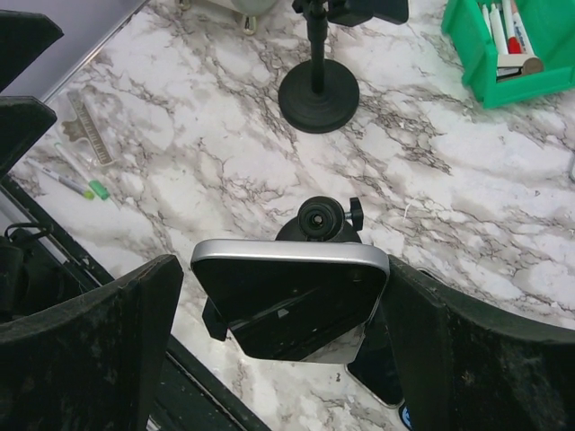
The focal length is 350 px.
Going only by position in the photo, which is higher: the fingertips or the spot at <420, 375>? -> In the photo, the fingertips appear higher than the spot at <420, 375>.
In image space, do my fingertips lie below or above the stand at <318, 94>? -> The fingertips appear below the stand at <318, 94> in the picture.
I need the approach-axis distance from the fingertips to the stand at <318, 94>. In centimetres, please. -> Approx. 35.0 cm.
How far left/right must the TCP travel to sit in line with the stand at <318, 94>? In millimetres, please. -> 46 mm right, approximately.
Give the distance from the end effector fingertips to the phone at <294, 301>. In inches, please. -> Approximately 0.7 in.
